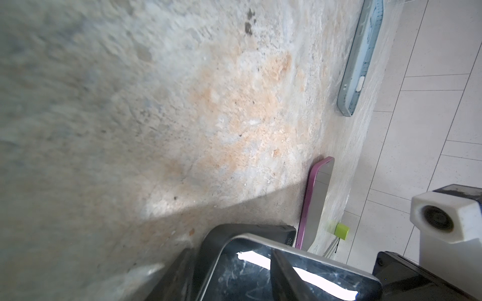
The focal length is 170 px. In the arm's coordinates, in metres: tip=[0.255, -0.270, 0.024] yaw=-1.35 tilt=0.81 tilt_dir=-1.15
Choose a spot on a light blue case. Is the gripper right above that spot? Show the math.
Light blue case: at (369, 26)
Spot straight below the gripper: (225, 253)
Gap right in the picture ≈ 0.262 m
Gap up in the picture ≈ 0.166 m
Picture right, in the arm's axes = (cos(yaw), sin(yaw)) = (cos(-1.35), sin(-1.35)) = (0.219, -0.976)
Picture up, in the arm's axes = (-sin(yaw), cos(yaw)) = (0.976, 0.219)
Move = gap right * picture right + gap up * picture up = 0.262 * (0.219, -0.976) + 0.166 * (0.976, 0.219) = (0.219, -0.219) m
Target = tip + move = (0.255, -0.270) + (0.219, -0.219) = (0.474, -0.489) m
Length of the move = sqrt(0.219^2 + (-0.219)^2) = 0.310 m
Lined up (within 0.02 m)? 0.310 >= 0.02, so no
